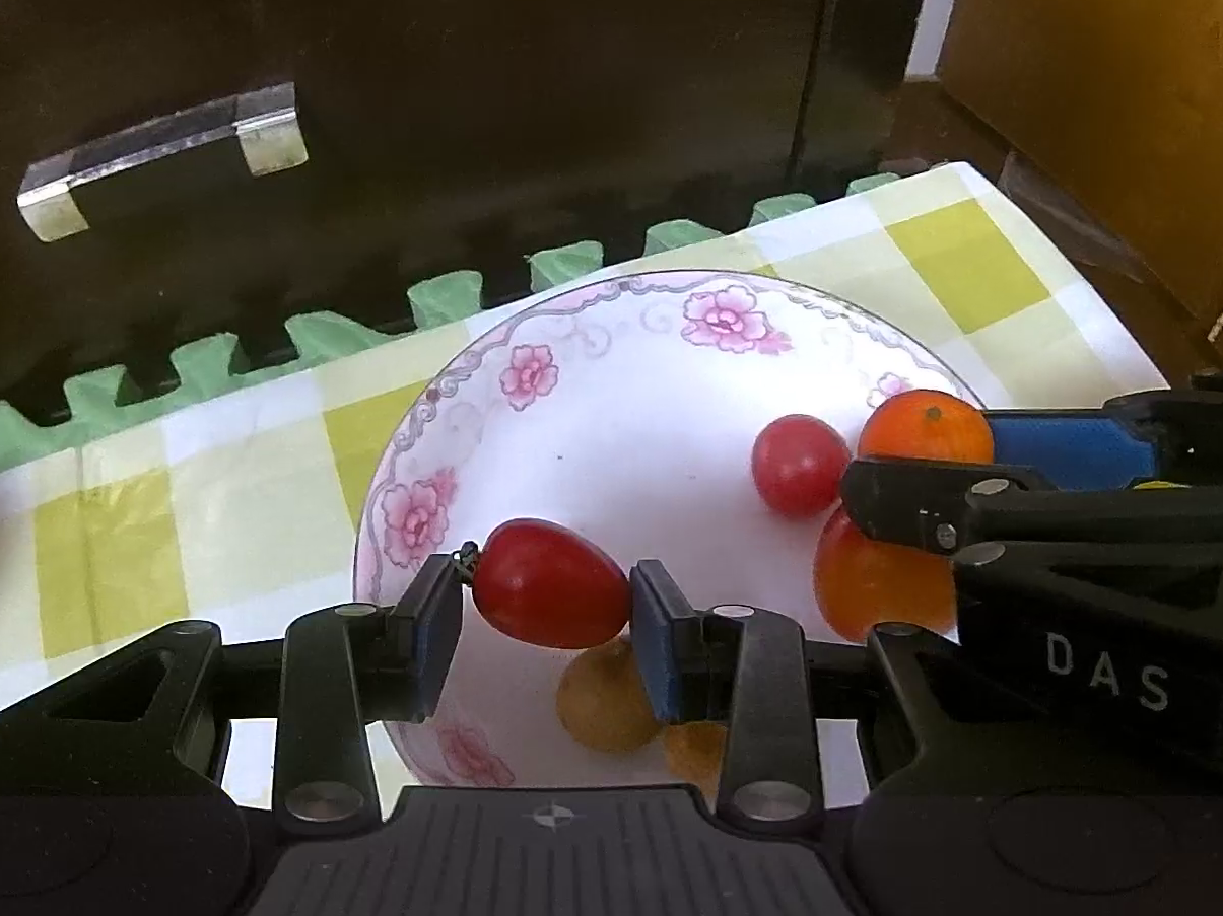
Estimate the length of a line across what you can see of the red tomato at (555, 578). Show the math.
Physical size ≈ 2.4 cm
Endpoints: (538, 646), (569, 529)
Apparent size = √((569 - 538)² + (646 - 529)²) = 121 px
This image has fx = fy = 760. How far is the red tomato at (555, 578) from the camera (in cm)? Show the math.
Distance = focal length × physical size / apparent size = 760 × 2.4 / 121 = 15.1 cm
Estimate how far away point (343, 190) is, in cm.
23.8
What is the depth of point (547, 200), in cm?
26.8
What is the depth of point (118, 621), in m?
0.200
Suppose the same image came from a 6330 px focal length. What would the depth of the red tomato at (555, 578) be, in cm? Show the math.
Distance = focal length × physical size / apparent size = 6330 × 2.4 / 121 = 125.6 cm
